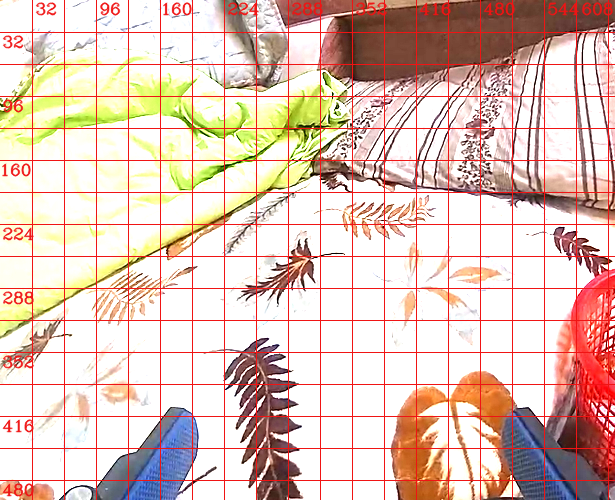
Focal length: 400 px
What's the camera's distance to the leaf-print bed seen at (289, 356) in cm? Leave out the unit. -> 33.6
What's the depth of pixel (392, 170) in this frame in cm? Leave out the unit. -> 65.5
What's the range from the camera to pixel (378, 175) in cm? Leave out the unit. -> 67.3
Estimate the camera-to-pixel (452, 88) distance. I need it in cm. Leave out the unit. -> 70.2
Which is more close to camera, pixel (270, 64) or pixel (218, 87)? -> pixel (218, 87)
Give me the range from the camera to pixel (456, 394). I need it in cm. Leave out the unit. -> 26.2
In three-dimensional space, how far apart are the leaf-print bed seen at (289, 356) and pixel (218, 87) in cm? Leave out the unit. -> 64.3
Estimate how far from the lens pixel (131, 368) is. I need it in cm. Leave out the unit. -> 36.8
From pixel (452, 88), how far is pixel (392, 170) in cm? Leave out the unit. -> 23.6
